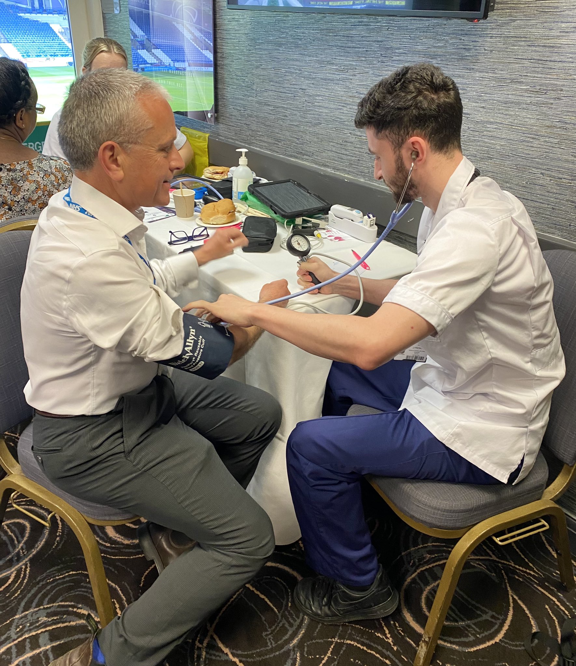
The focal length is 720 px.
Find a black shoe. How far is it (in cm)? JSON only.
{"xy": [345, 600], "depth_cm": 173.3}
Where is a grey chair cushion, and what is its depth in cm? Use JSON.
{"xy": [456, 497], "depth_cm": 152.7}
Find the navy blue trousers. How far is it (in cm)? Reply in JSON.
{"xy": [357, 456], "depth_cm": 157.3}
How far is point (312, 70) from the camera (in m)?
2.44
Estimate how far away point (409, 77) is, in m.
1.49
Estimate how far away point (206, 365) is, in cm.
151.9
